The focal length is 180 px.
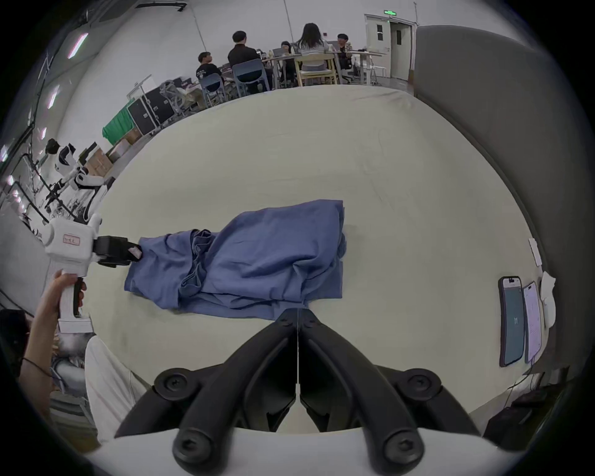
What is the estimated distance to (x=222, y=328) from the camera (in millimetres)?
217

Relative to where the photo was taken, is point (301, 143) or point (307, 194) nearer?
point (307, 194)

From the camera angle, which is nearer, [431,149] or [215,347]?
[215,347]

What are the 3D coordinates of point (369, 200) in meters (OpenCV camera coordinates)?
(0.130, -0.067, 0.294)

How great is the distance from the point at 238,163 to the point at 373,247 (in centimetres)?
38.5

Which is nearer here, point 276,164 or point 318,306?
point 318,306

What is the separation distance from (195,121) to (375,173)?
3.841 ft

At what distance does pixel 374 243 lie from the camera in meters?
0.252

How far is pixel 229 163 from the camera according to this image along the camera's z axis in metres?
0.433

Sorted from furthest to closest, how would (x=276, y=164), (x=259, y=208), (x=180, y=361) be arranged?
(x=276, y=164) → (x=259, y=208) → (x=180, y=361)

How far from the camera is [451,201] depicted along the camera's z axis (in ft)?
0.875

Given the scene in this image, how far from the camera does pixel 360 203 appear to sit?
29.5 centimetres

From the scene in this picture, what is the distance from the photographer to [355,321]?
19.9 cm

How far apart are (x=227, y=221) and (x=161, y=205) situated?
27.5 centimetres

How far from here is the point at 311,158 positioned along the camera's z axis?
1.261ft

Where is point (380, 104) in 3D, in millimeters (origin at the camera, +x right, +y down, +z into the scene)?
(357, -573, 560)

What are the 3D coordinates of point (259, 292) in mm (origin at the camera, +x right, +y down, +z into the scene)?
(-46, 65, 204)

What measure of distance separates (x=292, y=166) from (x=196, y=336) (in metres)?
0.378

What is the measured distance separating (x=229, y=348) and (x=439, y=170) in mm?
553

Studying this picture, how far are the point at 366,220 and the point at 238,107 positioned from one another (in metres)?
0.987

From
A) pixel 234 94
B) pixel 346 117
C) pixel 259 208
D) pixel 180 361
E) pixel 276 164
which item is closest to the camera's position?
pixel 180 361

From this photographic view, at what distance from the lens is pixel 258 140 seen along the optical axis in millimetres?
479

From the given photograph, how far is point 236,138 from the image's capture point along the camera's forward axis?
51.8 cm
